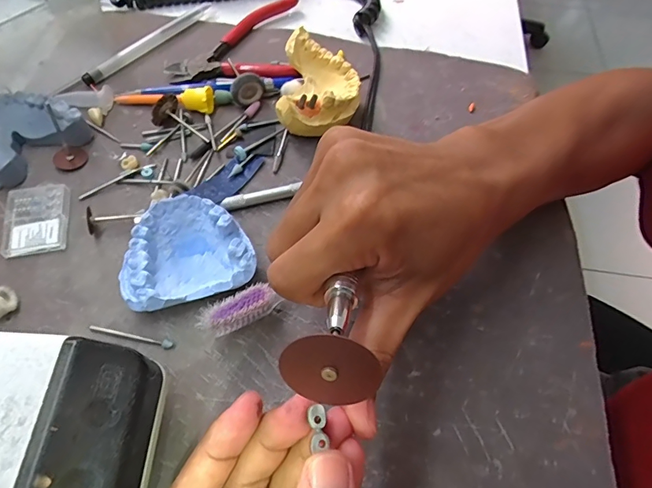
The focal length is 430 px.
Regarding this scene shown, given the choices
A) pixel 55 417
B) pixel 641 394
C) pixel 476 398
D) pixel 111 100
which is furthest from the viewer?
pixel 641 394

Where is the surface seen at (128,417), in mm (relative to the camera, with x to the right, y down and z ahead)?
(-76, 67, 164)

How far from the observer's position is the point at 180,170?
0.285 metres

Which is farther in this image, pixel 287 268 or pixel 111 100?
pixel 111 100

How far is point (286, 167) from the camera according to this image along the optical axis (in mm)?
290

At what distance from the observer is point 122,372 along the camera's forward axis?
0.167 m

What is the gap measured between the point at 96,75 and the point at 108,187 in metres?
0.104

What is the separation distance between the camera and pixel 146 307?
0.718 feet

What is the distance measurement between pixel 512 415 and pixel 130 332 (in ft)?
0.664

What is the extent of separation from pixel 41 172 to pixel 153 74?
4.44 inches

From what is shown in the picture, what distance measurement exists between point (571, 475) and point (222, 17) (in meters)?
0.404

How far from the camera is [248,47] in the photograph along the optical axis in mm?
356

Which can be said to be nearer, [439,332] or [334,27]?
[439,332]

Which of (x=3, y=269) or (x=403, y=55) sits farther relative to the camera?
(x=403, y=55)

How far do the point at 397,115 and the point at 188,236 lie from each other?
17.9cm

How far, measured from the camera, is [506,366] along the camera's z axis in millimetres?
234

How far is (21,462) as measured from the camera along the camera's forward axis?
0.457 ft

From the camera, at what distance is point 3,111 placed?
279 mm

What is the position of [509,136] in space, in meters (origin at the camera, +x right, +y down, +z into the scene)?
(0.097, -0.057, 0.232)

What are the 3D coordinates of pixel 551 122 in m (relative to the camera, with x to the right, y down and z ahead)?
(0.127, -0.069, 0.249)

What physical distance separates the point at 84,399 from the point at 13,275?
0.436 feet

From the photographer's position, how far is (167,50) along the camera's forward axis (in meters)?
0.346

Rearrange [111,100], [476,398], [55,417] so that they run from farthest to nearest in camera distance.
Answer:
[111,100]
[476,398]
[55,417]
